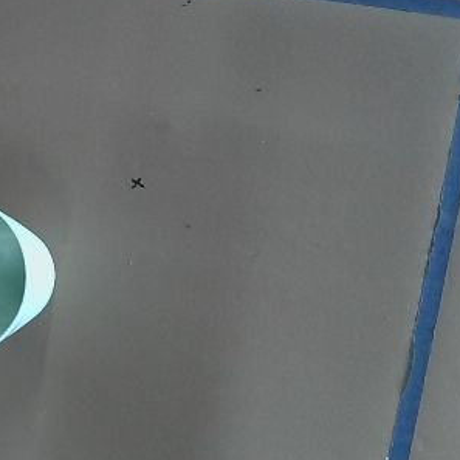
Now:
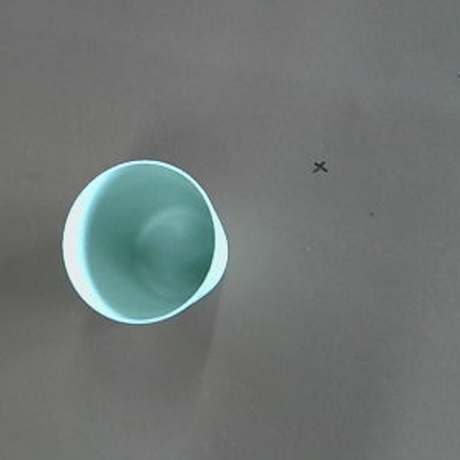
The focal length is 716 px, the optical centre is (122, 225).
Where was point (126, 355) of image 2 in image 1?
out of view
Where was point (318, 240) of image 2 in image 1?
[140, 255]
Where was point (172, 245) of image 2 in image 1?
[1, 268]
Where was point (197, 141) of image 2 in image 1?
[19, 164]
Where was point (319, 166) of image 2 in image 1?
[136, 182]
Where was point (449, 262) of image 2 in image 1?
[259, 267]
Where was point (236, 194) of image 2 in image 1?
[60, 214]
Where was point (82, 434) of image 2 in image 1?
out of view
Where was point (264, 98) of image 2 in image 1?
[80, 118]
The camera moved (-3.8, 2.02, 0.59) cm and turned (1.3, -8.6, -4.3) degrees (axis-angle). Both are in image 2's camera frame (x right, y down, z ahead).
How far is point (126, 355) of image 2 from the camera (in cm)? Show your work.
In image 1: out of view, so can't triangulate
Depth by eye ≈ 41.6 cm
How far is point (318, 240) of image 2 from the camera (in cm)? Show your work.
In image 1: (140, 255)
Lens distortion: small
Without the rotation = (140, 255) rotated by (-1.3, 8.6, 4.3) degrees = (246, 277)
Disparity in x = 246 - 318 = -72 px
Pixels from centre = 246 - 122 = 124 px
Depth = (focal length × move right - pixels from centre × move ahead) / disparity = (716 × (-3.8) - 124 × 0.59) / (-72) = (-2720.8 - 73.16) / (-72) = -2793.96 / (-72) = 38.8 cm
